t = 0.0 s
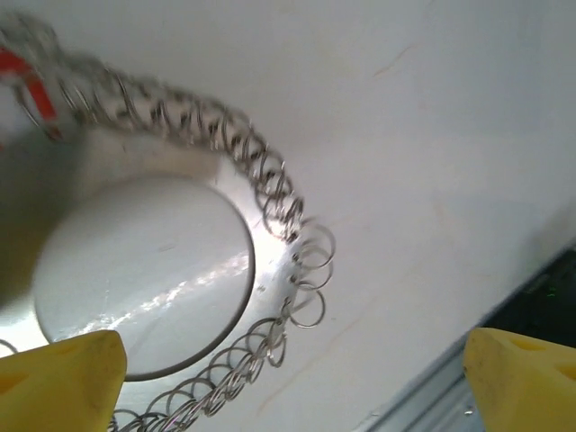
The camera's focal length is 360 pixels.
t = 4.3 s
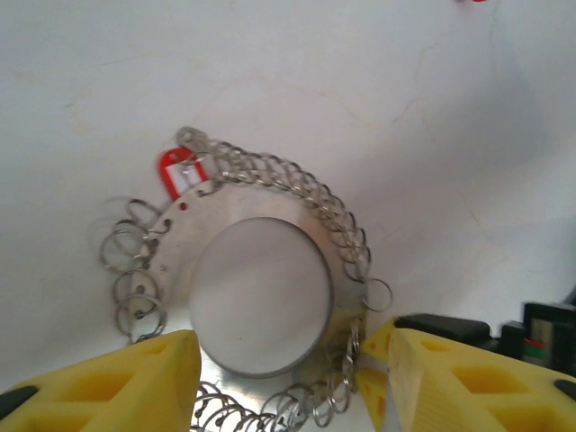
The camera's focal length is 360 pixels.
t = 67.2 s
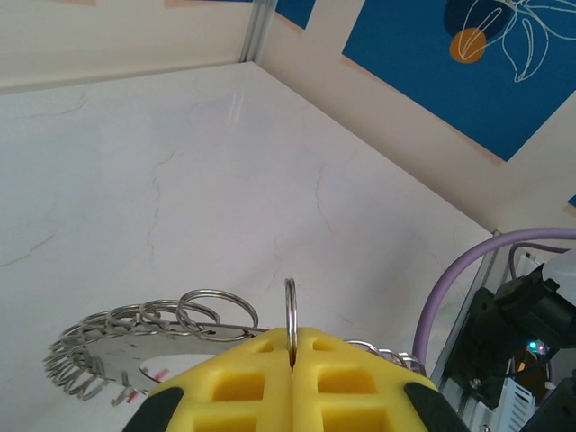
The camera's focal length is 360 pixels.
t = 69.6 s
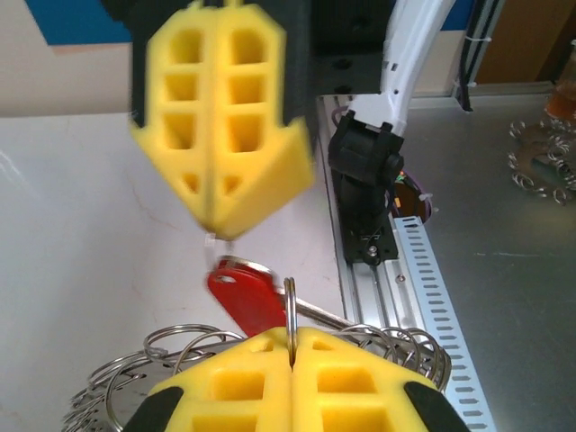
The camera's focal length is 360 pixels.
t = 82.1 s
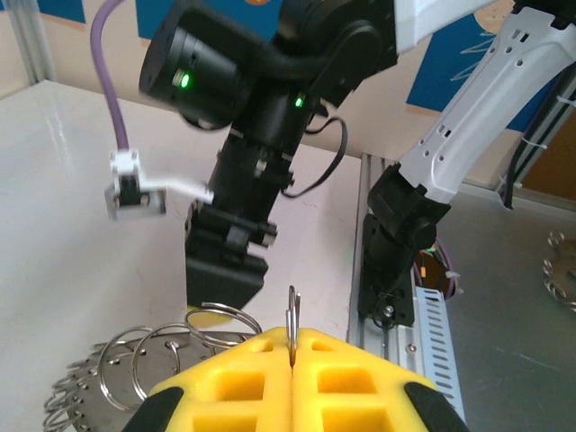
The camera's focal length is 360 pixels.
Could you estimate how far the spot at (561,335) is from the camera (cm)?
46.9 cm
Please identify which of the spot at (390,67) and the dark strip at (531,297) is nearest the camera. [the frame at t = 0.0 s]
the spot at (390,67)
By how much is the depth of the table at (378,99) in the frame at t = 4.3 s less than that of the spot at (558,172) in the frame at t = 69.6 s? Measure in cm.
29.3 cm
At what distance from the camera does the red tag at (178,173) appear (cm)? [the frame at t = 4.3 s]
18.6 cm
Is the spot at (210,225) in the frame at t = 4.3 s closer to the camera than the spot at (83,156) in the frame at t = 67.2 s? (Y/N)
Y
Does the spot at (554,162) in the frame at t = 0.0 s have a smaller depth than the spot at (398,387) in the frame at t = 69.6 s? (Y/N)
N
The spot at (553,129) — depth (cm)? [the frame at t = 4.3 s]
39.0 cm
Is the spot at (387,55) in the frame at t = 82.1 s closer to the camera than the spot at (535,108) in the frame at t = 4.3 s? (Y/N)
Y
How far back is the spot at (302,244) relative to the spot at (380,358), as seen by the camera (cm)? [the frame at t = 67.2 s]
44.5 cm
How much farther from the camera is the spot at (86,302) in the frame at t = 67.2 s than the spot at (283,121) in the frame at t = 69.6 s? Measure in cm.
26.5 cm
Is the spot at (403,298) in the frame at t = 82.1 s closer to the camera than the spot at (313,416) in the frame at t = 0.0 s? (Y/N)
N
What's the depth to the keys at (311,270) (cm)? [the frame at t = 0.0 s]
19.4 cm
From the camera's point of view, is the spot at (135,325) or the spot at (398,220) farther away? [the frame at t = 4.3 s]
the spot at (398,220)
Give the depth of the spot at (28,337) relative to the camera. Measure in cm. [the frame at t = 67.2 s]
31.9 cm
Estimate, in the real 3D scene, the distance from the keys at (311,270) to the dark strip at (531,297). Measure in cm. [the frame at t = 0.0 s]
28.2 cm
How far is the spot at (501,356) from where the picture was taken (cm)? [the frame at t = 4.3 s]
7.3 cm
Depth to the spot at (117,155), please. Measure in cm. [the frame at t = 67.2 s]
51.9 cm
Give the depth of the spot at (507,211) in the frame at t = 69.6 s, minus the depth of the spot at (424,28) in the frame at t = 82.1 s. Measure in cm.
26.9 cm
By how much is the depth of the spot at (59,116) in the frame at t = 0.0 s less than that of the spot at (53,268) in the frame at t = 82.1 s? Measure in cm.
29.9 cm
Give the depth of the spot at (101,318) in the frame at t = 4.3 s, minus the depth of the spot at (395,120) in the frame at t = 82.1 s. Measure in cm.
-53.8 cm
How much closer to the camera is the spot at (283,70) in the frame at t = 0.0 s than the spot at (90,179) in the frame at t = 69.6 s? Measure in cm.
42.5 cm
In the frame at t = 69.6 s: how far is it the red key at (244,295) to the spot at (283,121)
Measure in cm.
5.6 cm
